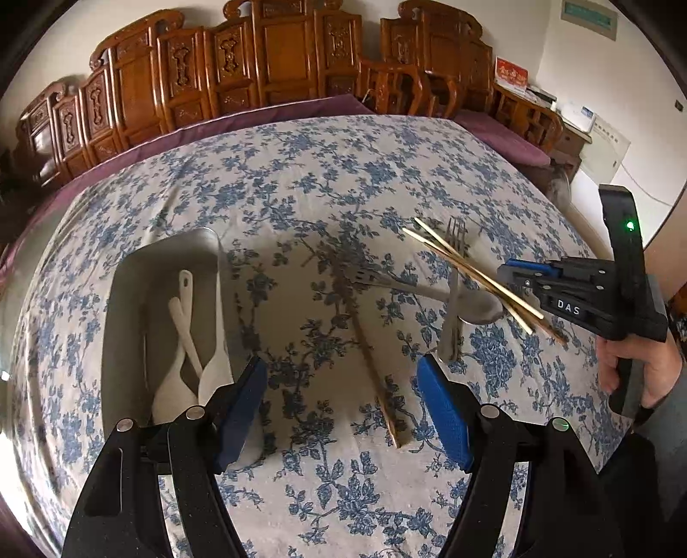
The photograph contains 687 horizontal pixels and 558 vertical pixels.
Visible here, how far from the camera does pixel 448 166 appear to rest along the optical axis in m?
0.41

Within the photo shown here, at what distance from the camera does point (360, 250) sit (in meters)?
0.28

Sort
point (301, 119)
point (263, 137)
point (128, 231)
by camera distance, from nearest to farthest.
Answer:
point (128, 231) → point (263, 137) → point (301, 119)

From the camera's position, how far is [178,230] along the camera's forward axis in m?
0.29

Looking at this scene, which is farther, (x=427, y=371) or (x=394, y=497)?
(x=394, y=497)

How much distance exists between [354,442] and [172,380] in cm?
15.3

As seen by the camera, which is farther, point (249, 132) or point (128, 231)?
point (249, 132)

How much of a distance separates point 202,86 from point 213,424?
1.28 meters

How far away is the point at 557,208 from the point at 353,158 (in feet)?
5.42

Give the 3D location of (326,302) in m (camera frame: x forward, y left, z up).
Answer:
(0.244, 0.016, -0.009)

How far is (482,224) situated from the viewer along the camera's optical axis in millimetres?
324

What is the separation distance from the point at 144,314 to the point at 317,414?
0.20m

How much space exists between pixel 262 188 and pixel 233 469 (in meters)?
0.34

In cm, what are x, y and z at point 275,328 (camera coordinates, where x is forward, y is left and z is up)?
(22.7, 6.0, -3.2)

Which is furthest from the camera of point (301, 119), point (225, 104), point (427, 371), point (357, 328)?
point (225, 104)

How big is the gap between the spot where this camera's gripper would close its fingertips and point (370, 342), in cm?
9.6

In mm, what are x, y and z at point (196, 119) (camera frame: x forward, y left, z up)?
(858, 657, 769)

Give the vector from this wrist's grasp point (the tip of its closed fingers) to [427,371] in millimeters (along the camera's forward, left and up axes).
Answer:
(-24, -37, 1)

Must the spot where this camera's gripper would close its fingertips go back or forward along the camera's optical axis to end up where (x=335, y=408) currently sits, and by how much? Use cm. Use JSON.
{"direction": "forward", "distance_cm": 6.0}

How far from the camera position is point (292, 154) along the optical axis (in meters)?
0.41

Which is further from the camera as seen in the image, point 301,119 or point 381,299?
point 301,119

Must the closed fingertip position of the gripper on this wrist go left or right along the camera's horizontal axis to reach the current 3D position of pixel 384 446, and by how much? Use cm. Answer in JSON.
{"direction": "right", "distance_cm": 3.2}

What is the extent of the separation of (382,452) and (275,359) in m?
0.12

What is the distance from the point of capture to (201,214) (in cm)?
31.3

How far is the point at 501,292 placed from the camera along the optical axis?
25.0 cm

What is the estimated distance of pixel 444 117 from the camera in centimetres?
67.4

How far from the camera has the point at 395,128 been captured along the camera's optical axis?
1.639ft
